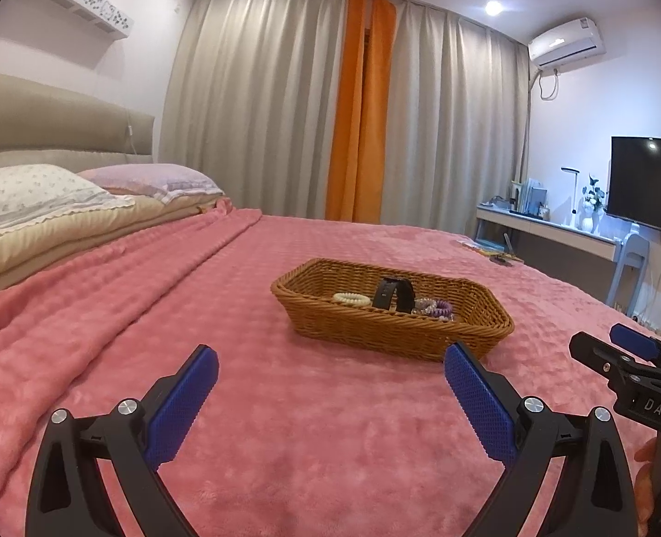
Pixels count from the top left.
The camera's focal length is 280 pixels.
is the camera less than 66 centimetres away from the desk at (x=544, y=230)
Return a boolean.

false

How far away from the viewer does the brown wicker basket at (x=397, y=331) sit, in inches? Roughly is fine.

12 inches from the camera.

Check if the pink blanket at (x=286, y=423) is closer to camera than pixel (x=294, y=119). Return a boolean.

true

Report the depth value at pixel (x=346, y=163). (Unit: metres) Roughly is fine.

2.01 metres.

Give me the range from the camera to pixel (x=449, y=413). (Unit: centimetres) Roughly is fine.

It's 22 centimetres away.

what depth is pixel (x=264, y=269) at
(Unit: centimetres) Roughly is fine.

Its depth is about 58 centimetres.

